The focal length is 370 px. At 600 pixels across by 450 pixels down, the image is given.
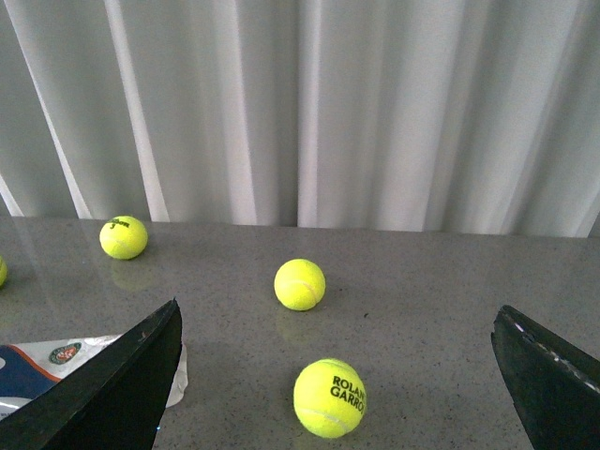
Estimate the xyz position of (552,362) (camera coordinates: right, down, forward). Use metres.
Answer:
(0.053, 0.028, 0.078)

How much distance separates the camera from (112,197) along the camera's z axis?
72.2 cm

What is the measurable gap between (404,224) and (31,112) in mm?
686

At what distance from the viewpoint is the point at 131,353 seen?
0.08 meters

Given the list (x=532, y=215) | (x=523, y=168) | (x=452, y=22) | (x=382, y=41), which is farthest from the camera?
(x=532, y=215)

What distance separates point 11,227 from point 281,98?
1.831ft

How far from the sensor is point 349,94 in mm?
587

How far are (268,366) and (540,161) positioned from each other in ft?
1.90

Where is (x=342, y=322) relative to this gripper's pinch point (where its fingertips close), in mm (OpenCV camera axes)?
(47, 98, 388)

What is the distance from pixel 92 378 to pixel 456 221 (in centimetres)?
74.3

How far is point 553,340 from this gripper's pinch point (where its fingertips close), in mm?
52

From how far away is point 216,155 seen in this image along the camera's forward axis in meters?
0.67

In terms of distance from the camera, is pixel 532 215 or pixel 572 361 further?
pixel 532 215

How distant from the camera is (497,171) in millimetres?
641

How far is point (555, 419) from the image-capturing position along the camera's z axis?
3.08 inches

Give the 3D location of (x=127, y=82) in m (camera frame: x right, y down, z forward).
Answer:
(-0.265, -0.227, 0.569)

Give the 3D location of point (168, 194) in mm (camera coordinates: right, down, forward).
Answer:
(-242, -64, 684)

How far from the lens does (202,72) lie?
58.9cm

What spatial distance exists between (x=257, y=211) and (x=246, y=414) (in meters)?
0.39

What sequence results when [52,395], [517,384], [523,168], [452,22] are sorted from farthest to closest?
[523,168] → [452,22] → [517,384] → [52,395]

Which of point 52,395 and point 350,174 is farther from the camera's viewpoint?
point 350,174

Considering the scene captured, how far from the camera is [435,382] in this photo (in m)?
0.41

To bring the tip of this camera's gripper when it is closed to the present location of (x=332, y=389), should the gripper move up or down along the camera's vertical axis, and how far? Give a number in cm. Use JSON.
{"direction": "down", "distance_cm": 12.0}

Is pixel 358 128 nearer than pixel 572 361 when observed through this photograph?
No

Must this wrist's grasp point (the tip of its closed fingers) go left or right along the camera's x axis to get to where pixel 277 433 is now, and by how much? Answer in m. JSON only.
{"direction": "left", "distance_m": 0.029}

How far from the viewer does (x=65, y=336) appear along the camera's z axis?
0.46 meters

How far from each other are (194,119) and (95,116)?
0.17m
